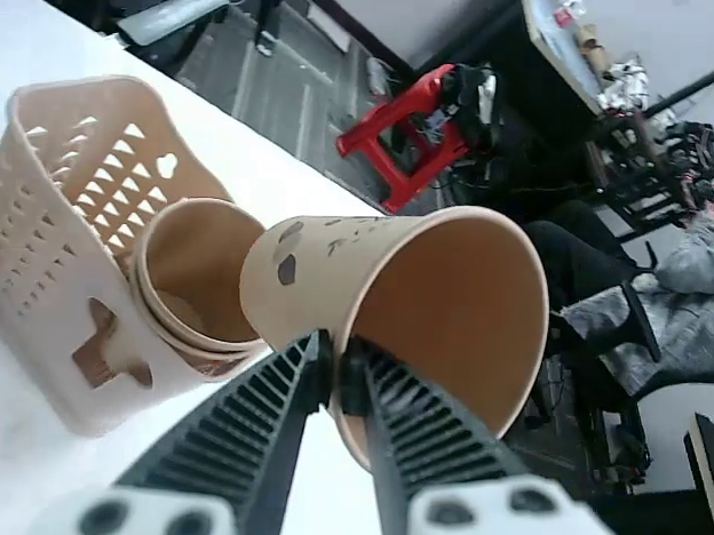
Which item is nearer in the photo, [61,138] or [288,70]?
[61,138]

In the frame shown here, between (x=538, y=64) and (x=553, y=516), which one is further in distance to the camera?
(x=538, y=64)

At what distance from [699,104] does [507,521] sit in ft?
8.663

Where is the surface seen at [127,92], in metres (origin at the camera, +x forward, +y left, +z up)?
(0.264, 0.115, 0.088)

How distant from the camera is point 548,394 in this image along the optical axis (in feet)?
7.500

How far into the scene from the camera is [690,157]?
1734mm

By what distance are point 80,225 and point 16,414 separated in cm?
15.4

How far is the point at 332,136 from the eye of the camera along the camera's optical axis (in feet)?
6.368

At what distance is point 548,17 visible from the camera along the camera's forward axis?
183.4 centimetres

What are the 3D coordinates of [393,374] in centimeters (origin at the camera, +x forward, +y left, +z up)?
(11.1, -0.8, -2.3)

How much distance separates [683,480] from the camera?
2.110 m

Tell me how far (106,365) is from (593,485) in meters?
2.488

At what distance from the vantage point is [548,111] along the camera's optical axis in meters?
2.176

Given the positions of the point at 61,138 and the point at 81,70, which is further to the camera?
the point at 81,70

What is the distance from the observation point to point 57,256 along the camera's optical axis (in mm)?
239

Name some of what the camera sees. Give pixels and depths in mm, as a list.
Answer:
- cream perforated plastic basket (50, 190): 217 mm

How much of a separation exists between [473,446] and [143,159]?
10.21 inches

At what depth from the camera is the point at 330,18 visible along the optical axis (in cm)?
228.2
